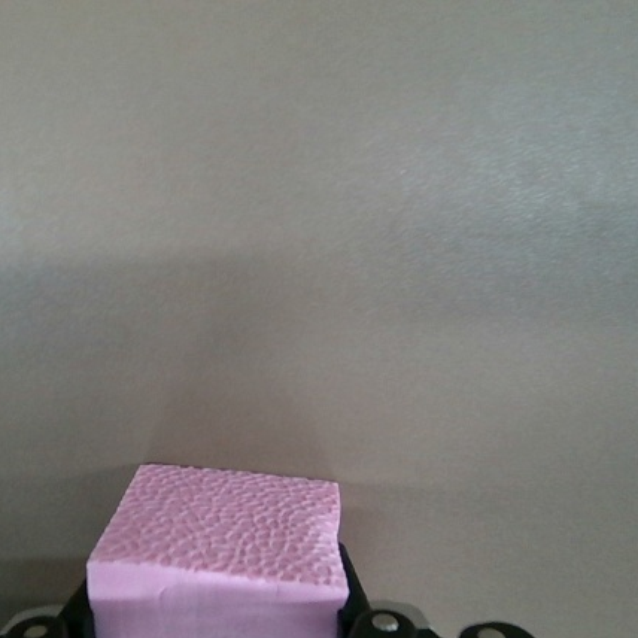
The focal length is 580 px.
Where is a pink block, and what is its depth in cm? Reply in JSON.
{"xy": [218, 589], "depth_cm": 12.2}
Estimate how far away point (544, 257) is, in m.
0.16
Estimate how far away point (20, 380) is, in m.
0.17
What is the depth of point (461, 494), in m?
0.17
